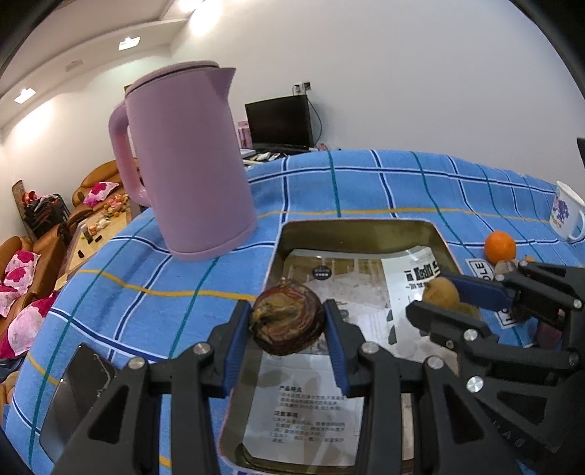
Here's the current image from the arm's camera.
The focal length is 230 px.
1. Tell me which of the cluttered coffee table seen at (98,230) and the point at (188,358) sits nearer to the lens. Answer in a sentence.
Checking the cluttered coffee table seen at (98,230) against the point at (188,358), the one with less depth is the point at (188,358).
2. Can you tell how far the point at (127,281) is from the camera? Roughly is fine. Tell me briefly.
The point at (127,281) sits 23 cm from the camera.
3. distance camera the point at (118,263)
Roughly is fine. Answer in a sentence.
Judging by eye, the point at (118,263) is 24 cm from the camera.
